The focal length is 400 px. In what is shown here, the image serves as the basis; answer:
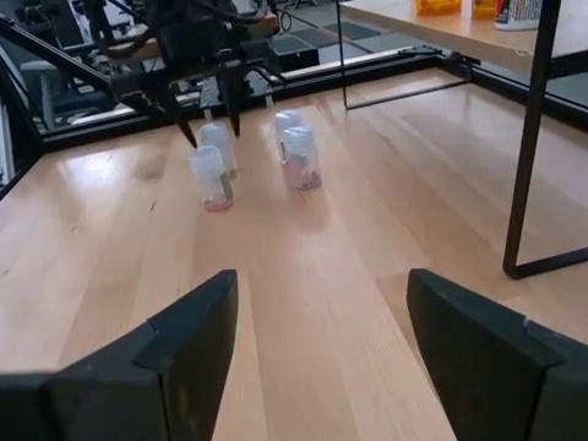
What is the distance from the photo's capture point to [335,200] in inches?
15.73

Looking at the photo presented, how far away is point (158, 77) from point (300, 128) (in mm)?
163

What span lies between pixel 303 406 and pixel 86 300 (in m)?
0.21

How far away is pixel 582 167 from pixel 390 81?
0.40m

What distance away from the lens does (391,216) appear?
36.1 cm

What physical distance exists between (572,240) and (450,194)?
109 millimetres

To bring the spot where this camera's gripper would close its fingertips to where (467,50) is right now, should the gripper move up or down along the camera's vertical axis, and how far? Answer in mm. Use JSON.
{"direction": "up", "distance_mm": 130}

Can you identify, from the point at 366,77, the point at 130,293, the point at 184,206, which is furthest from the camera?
the point at 366,77

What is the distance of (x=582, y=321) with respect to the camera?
0.24 m

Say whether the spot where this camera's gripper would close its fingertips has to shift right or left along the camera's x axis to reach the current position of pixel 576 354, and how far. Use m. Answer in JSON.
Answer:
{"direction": "right", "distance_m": 0.034}

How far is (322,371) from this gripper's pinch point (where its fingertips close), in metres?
0.15

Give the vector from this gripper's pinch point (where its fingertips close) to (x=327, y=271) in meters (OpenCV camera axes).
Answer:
(0.017, 0.022, 0.204)

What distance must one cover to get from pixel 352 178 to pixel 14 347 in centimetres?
34.0

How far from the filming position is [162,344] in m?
0.06

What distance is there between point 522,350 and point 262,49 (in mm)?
453

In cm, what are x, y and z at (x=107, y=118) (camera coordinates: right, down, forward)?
(-33.9, -18.6, 71.3)

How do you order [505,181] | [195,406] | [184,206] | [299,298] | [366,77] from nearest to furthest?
[195,406], [299,298], [505,181], [184,206], [366,77]

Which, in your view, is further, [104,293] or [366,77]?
[366,77]

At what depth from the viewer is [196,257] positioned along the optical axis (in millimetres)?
356

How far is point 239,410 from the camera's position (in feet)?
0.74

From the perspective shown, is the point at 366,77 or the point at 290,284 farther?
the point at 366,77

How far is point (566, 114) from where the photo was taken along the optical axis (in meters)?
0.46

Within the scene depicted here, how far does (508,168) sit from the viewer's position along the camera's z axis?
397 mm

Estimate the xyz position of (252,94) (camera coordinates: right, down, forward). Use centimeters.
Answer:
(-7.1, -21.8, 68.4)

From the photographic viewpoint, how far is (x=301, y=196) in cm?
41.8

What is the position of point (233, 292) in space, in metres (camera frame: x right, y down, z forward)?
(-0.014, 0.017, 0.092)

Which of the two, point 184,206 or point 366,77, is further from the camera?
point 366,77
